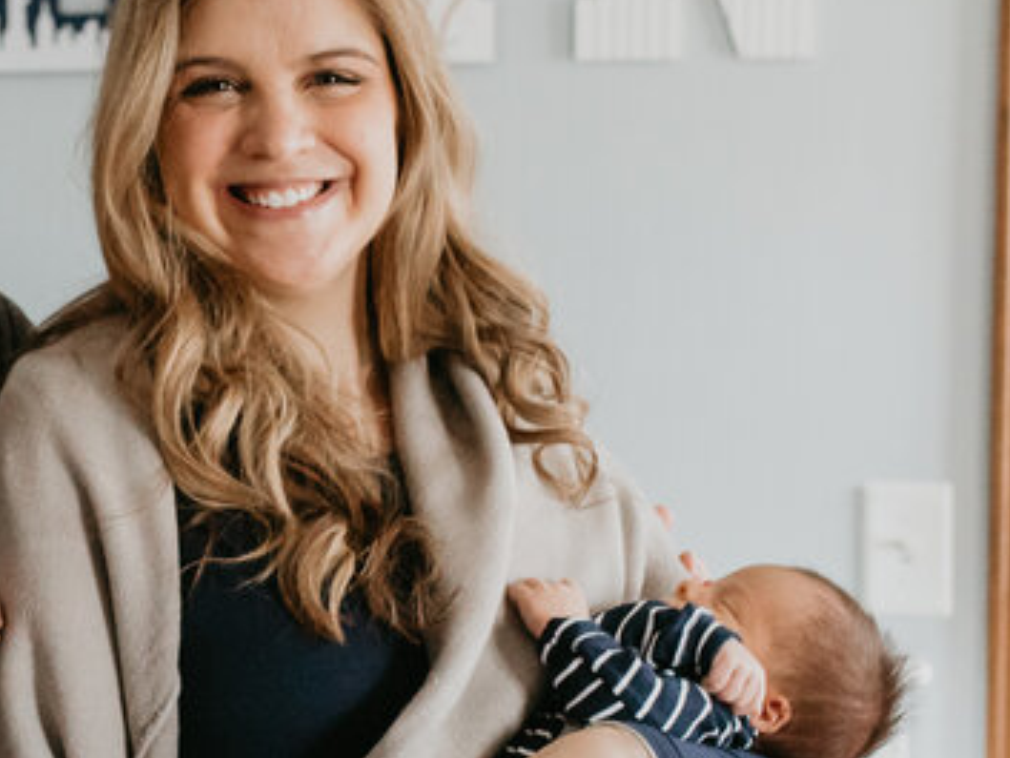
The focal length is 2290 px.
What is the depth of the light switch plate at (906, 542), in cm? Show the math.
Endpoints: (908, 481), (908, 619)
Actual size ≈ 14.9 cm
Size in the image = 619 - 481 = 138 px
Depth = focal length * actual size / size in the image = 2290 * 14.9 / 138 = 247.3 cm
